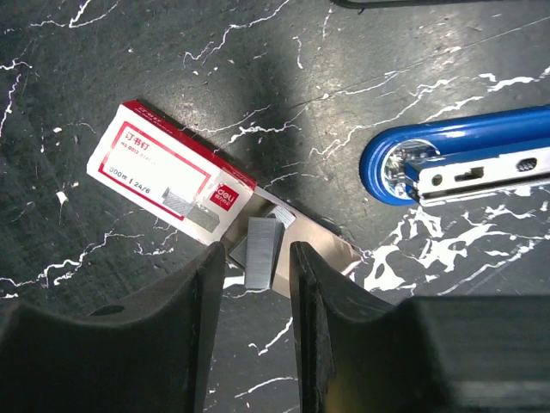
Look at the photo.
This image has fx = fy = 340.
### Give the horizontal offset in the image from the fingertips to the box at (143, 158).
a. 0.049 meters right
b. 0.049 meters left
b. 0.049 meters left

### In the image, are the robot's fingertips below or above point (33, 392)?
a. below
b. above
b. above

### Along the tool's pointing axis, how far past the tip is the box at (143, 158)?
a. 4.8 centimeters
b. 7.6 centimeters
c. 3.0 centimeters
c. 3.0 centimeters

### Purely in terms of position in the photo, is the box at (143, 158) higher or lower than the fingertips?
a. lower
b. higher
b. higher

